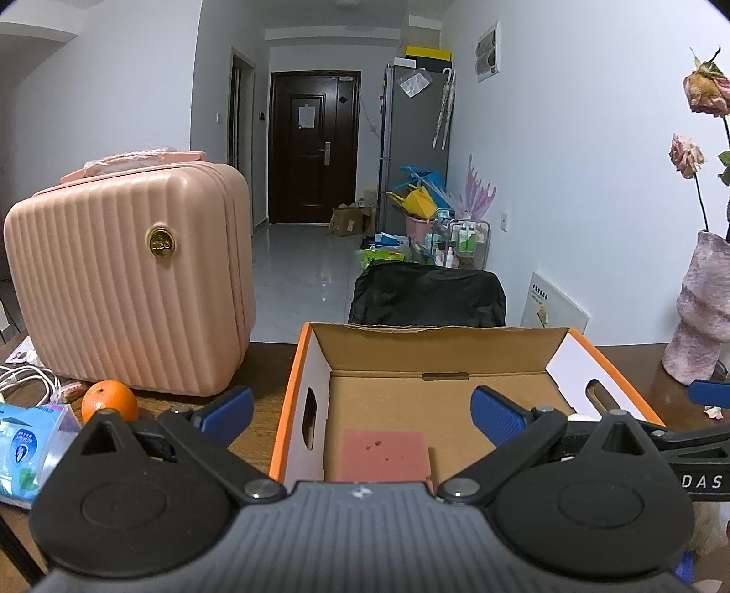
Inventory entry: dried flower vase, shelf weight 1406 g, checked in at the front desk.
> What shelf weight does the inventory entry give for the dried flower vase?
The entry gives a shelf weight of 1406 g.
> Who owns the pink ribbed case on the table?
The photo can't show who owns the case, so I can't tell.
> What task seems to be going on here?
The gripper seems to be putting items into the open box or taking them out of it.
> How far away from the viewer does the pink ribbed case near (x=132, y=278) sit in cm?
The pink ribbed case near (x=132, y=278) has a depth from the camera of 25.6 cm.
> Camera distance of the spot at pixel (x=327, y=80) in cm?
By my estimate, the spot at pixel (x=327, y=80) is 373.2 cm from the camera.
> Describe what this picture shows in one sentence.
A black gripper with blue pads faces a table holding a pink ribbed case, an open box with a flat pink item in it, an orange round fruit and a vase of dried flowers, with a hallway and a dark door behind.
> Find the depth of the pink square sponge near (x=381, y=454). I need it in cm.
From the lens, the pink square sponge near (x=381, y=454) is about 25.0 cm away.
